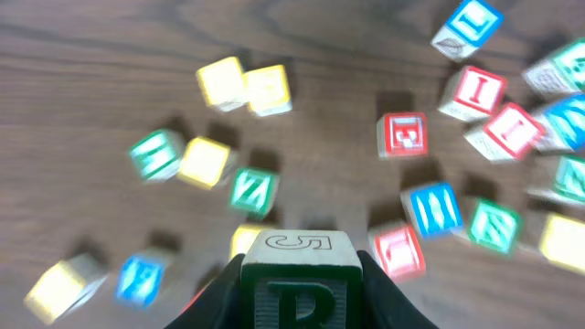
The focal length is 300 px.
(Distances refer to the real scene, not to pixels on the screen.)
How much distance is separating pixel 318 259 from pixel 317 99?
0.651 ft

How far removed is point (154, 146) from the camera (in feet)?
0.770

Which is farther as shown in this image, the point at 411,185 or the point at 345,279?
the point at 411,185

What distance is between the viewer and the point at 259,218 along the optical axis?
25.6cm

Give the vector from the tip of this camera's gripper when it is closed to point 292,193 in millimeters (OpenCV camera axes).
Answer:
(-1, -9, 160)

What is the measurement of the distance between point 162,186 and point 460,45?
0.273m

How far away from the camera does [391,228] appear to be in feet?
0.724

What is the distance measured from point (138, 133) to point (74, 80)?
84 mm

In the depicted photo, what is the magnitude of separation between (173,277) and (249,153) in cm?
12.7

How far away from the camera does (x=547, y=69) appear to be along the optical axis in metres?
0.218

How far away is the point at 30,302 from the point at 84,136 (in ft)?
0.526

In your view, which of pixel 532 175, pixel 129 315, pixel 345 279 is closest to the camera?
pixel 345 279

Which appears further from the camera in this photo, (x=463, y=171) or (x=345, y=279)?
(x=463, y=171)

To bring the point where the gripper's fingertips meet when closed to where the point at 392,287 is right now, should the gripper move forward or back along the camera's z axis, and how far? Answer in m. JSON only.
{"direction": "back", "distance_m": 0.025}

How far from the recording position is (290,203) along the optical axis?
0.835 ft

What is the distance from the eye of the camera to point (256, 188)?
22.7cm

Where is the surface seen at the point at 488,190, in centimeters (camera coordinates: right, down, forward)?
(15.8, 2.1, 24.1)

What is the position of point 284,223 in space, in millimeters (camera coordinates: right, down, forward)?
(-9, 50, 254)

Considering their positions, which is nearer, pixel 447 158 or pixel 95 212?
pixel 447 158

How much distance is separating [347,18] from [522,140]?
16.7 cm

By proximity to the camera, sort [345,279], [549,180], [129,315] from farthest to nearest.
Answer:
1. [129,315]
2. [549,180]
3. [345,279]

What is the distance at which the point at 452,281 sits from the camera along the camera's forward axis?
0.789 ft

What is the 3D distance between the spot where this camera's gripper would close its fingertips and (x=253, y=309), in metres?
0.025

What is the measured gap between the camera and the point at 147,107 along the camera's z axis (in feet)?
0.884

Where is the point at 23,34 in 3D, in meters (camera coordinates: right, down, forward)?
(-0.262, -0.126, 0.284)

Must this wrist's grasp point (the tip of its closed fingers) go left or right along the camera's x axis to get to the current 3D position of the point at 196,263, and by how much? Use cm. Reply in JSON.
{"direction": "left", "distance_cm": 8.5}

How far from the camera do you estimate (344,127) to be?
0.254 m
